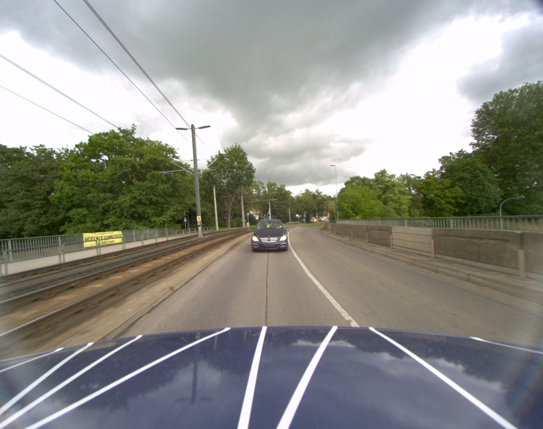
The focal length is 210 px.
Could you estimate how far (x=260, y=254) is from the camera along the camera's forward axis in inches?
352

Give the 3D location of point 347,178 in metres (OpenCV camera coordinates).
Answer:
(16.54, -7.72, 46.76)

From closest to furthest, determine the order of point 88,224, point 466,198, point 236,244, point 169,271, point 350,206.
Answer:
1. point 169,271
2. point 236,244
3. point 88,224
4. point 350,206
5. point 466,198

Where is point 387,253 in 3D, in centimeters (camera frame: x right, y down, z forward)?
(423, 142, 770)

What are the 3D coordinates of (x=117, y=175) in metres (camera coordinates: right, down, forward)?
(-17.24, -4.26, 22.78)

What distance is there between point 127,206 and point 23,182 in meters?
19.1

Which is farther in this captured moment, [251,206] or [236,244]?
[251,206]

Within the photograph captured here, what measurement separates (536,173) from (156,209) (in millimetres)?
81851

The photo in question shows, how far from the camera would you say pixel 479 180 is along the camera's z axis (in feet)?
167

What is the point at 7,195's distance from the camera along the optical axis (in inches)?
1179

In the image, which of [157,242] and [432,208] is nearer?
[157,242]

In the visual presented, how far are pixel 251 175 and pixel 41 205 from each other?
3225 cm

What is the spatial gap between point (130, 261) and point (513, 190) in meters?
81.4

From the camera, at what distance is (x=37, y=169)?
91.6 ft

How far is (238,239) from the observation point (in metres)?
17.4

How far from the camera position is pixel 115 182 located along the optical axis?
23325 millimetres

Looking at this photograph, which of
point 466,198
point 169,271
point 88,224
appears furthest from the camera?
point 466,198

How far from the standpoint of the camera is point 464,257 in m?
5.27

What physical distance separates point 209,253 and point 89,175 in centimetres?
2195

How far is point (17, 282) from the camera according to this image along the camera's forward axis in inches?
244

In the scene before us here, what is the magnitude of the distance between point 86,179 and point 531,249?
105ft

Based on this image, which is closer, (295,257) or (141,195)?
(295,257)

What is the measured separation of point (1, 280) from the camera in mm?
6942
